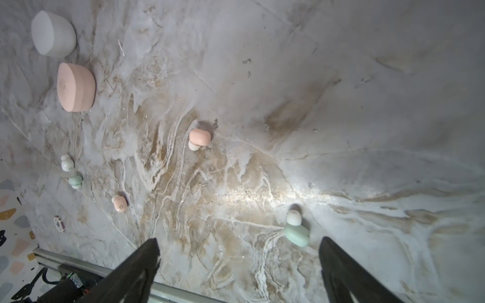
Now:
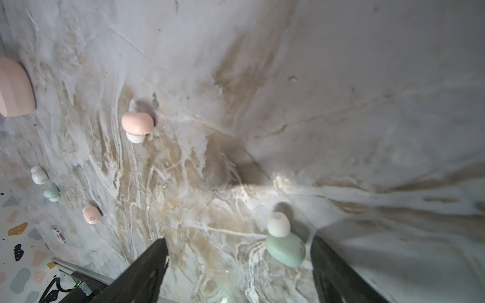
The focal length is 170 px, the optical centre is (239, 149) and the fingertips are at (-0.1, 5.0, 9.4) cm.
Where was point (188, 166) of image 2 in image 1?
[230, 172]
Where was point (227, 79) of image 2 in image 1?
[274, 122]
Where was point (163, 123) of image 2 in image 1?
[217, 140]
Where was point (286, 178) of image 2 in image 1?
[302, 188]
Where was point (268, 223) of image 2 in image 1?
[287, 217]
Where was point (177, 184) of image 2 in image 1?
[217, 184]
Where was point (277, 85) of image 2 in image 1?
[305, 132]
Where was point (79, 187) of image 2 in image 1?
[110, 178]
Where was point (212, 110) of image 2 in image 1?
[259, 138]
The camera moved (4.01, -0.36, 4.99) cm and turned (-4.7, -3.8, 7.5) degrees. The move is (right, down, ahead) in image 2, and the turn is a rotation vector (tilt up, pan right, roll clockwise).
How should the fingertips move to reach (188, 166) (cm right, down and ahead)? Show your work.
Match in image 1: (230, 172)
Lens distortion: small
Without the rotation = (230, 172) rotated by (4.7, 3.8, -7.5) degrees = (243, 158)
Shift in x = 243 - 188 = 55 px
Pixels from centre = 243 - 239 = 4 px
Depth = (focal length * move right - pixels from centre * move ahead) / shift = (170 * 4.01 - 4 * 4.99) / 55 = (681.7 - 19.96) / 55 = 661.74 / 55 = 12.0 cm
Right of the camera = (x - centre x) * depth / focal length = (188 - 239) * 12.0 / 170 = -3.6 cm
Down from the camera = (y - centre y) * depth / focal length = (166 - 149) * 12.0 / 170 = 1.2 cm
Offset = (right, down, depth) - fingertips = (-3.6, 1.2, 12.0) - (-0.1, 5.0, 9.4) = (-3.5, -3.8, 2.6) cm
Would closing now pinch that exact spot? no
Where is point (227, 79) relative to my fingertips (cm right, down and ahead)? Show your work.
Match in image 1: (274, 122)
Lens distortion: small
Without the rotation = (274, 122) rotated by (4.7, 3.8, -7.5) degrees = (282, 102)
Shift in x = 282 - 227 = 55 px
Pixels from centre = 282 - 239 = 43 px
Depth = (focal length * move right - pixels from centre * move ahead) / shift = (170 * 4.01 - 43 * 4.99) / 55 = (681.7 - 214.57) / 55 = 467.13 / 55 = 8.5 cm
Right of the camera ~ -0.6 cm
Down from the camera ~ -3.3 cm
Offset = (right, down, depth) - fingertips = (-0.6, -3.3, 8.5) - (-0.1, 5.0, 9.4) = (-0.5, -8.3, -0.9) cm
Would closing now pinch that exact spot? no
